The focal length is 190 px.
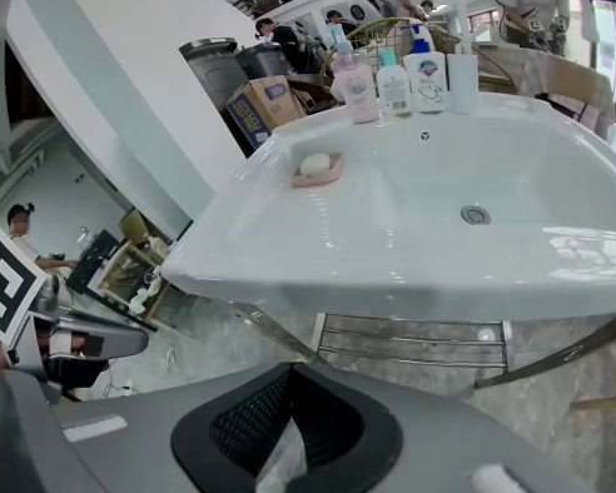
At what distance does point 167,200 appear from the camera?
122.7 centimetres

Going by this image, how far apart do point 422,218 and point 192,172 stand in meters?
0.612

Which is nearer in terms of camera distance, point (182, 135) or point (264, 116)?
point (182, 135)

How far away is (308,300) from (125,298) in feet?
6.317

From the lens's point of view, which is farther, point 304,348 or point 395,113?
point 304,348

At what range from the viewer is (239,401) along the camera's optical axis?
0.059 m

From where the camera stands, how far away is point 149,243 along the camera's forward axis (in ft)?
3.952

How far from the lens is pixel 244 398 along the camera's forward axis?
61 mm

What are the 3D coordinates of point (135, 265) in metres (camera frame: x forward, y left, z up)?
(1.433, 1.688, -0.143)

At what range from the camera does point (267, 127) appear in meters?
0.823

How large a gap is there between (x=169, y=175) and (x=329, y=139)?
1.711 feet

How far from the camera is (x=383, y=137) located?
35.2 cm

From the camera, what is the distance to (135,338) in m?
0.143

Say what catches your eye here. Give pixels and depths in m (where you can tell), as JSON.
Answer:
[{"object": "drain", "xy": [475, 215]}, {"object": "soap", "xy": [317, 164], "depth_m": 0.341}]

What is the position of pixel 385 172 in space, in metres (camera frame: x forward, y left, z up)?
(0.363, -0.154, 0.151)

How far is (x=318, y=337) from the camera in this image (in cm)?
65.2

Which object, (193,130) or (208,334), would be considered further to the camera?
(208,334)

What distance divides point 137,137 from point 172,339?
55.77 inches
